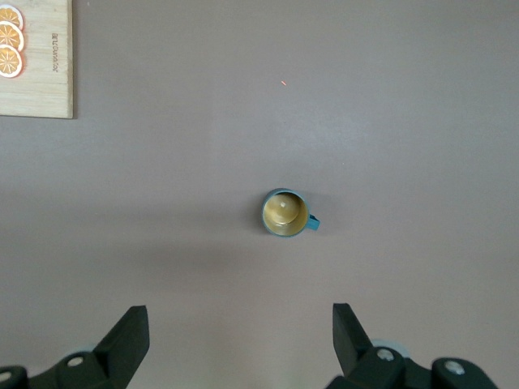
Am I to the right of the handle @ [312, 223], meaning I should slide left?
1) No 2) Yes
1
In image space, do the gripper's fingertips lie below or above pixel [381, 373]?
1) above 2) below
1
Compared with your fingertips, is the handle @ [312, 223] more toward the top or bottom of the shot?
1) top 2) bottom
1
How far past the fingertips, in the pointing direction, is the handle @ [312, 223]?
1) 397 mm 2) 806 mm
1
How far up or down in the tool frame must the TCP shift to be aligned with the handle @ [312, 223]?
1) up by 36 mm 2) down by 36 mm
2
